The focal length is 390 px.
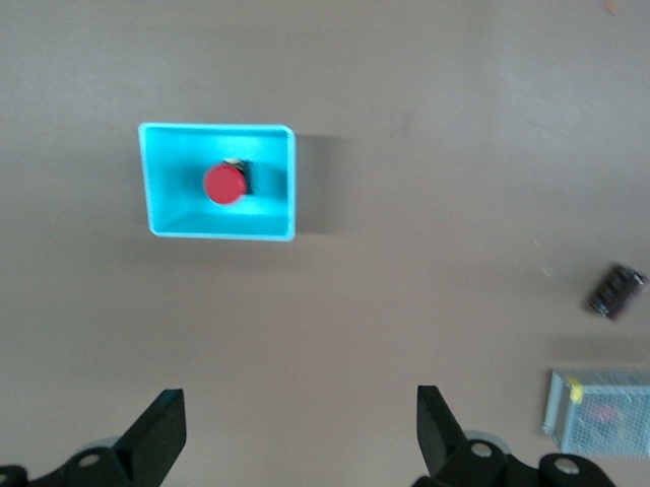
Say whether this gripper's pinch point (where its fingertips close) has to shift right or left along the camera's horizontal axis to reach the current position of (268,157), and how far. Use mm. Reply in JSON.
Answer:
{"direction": "left", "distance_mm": 55}

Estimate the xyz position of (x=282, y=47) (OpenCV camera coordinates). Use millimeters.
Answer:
(-47, -207, 403)

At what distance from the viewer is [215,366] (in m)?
0.52

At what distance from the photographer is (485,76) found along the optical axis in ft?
1.32

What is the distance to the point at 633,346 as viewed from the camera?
0.48m

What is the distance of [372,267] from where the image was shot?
46.8 cm

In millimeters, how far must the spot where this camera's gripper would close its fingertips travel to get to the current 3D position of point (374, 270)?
314

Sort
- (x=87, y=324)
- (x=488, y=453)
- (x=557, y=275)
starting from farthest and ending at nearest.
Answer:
(x=87, y=324)
(x=557, y=275)
(x=488, y=453)

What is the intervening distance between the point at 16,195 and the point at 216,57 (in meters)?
0.29

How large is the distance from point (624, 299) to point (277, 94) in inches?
17.63

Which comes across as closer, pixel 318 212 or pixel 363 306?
pixel 318 212

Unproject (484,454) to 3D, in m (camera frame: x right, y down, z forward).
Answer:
(0.041, 0.054, 0.102)

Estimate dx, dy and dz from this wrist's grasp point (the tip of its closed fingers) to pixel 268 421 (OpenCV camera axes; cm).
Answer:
(-7.1, 17.7, 37.4)

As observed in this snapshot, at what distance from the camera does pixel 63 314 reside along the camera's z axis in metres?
0.50

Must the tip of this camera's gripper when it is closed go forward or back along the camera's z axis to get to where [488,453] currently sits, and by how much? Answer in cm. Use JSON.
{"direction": "back", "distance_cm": 6.2}

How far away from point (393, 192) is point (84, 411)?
517 mm

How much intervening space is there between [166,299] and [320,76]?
0.32 metres

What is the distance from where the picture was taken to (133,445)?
0.374 ft

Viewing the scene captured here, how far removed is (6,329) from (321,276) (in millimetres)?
423

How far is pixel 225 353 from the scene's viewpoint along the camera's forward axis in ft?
1.67

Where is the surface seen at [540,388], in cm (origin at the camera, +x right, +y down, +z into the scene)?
(27.6, 18.2, 50.6)

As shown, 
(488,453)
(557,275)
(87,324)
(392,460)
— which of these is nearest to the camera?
(488,453)

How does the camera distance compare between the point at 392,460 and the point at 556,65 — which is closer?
the point at 556,65

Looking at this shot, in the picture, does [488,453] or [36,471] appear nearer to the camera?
[488,453]

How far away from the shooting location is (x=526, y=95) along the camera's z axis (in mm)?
407

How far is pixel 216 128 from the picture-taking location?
14.33 inches

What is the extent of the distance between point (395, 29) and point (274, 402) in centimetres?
47.1
